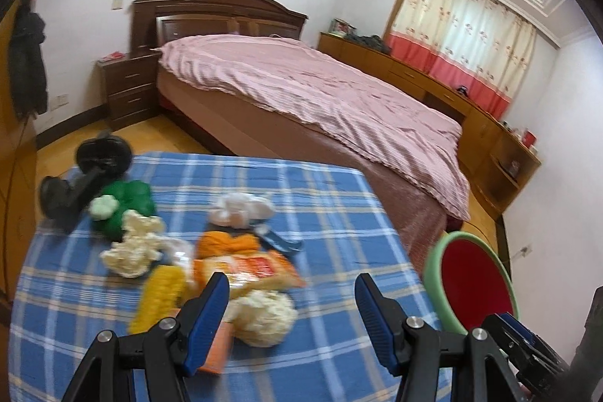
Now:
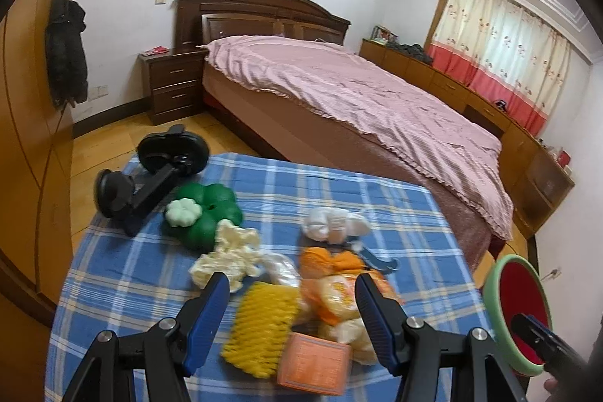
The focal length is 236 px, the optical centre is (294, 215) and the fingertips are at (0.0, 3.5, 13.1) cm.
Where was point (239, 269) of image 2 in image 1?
[142, 253]
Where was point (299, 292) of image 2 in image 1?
[190, 272]
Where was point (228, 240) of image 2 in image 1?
[135, 228]
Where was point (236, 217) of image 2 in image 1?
[148, 208]
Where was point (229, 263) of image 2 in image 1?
[134, 248]
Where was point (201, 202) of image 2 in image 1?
[120, 198]
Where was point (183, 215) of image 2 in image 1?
[101, 209]
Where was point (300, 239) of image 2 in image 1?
[207, 225]
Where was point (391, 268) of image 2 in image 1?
[294, 249]
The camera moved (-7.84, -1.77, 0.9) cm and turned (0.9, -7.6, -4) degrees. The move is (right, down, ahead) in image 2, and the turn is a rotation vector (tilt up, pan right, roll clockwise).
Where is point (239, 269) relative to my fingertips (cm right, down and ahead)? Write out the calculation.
Match in image 1: (142, 253)
Lens distortion: too large to triangulate
Depth by eye ≈ 20.8 cm
Right of the camera ≈ -5.1 cm
Down from the camera ≈ 4.9 cm
From the fingertips = (right, down, depth) - fingertips = (-5.1, 4.9, 20.8) - (0.0, 3.5, 13.1) = (-5.1, 1.4, 7.7) cm
Would the fingertips close on that exact spot? no
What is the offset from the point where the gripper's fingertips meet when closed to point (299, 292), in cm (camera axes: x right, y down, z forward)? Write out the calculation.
Match in image 1: (190, 272)
Lens distortion: too large to triangulate
Depth by eye ≈ 19.3 cm
Right of the camera ≈ 0.4 cm
Down from the camera ≈ 6.5 cm
From the fingertips = (right, down, depth) - fingertips = (0.4, 6.5, 19.3) - (0.0, 3.5, 13.1) = (0.4, 3.0, 6.2) cm
Would the fingertips close on that exact spot? no
